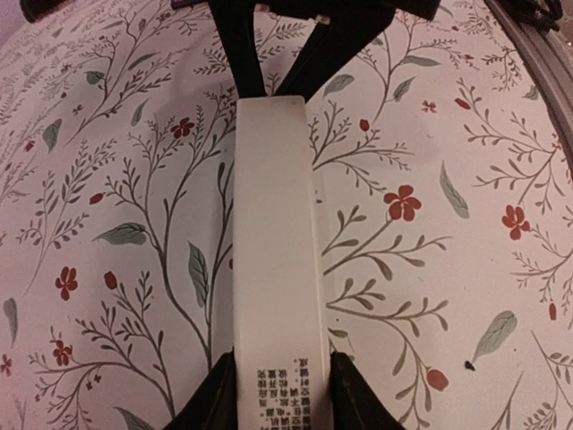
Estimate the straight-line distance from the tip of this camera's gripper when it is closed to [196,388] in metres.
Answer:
0.04

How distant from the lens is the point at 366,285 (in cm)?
11.7

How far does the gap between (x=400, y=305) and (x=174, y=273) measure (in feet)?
0.31

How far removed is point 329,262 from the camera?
0.401ft

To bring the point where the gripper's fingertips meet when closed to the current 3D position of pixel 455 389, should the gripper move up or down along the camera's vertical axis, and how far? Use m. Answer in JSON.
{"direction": "down", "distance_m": 0.019}

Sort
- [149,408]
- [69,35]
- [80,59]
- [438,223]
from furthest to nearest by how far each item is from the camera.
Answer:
1. [69,35]
2. [80,59]
3. [438,223]
4. [149,408]

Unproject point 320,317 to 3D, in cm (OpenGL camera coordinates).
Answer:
(1.1, -3.2, -8.6)

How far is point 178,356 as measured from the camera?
4.26 inches

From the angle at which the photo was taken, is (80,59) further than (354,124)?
Yes

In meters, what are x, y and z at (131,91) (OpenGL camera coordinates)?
(-0.106, 0.082, -0.183)

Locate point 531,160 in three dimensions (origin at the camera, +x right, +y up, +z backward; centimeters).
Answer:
(14.5, 2.9, -13.7)

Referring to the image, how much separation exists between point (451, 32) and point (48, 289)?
0.33 m

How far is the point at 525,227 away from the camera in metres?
0.12

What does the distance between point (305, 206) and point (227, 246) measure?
1.72 inches

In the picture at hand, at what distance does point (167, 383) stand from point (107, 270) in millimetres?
60

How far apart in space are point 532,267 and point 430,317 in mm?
62

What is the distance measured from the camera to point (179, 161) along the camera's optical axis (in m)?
0.15

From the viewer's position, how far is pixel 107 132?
0.17 meters

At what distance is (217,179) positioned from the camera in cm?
14.4

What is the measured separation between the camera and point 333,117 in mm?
156

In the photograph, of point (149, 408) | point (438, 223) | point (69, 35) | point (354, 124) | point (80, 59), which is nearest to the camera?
point (149, 408)

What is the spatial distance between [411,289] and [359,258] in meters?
0.03

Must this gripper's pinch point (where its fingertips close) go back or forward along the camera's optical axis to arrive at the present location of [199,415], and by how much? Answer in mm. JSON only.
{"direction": "back", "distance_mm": 35}

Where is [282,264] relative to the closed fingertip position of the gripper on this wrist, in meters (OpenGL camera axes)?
(-0.001, 0.035, -0.001)

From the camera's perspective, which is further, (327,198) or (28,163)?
(28,163)

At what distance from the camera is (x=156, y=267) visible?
126 mm

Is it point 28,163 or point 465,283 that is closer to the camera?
point 465,283
